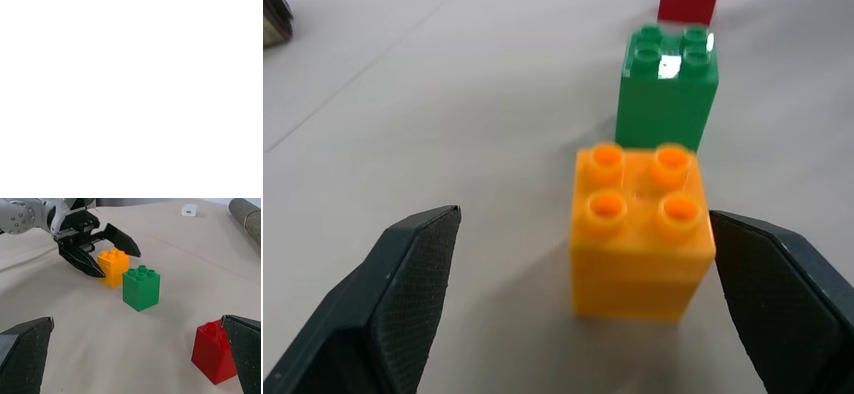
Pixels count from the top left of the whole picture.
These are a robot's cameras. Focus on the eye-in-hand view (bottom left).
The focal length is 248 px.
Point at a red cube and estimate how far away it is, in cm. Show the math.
Position in the image: (216, 349)
Endpoints: (201, 326), (220, 382)
Size in the image = √((220 - 201)² + (382 - 326)²) = 59 px
True size ≈ 4.8 cm
Depth = focal length × true size / size in the image = 248 × 4.8 / 59 = 20.2 cm
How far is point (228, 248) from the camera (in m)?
0.460
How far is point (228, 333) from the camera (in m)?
0.099
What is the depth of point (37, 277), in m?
0.362
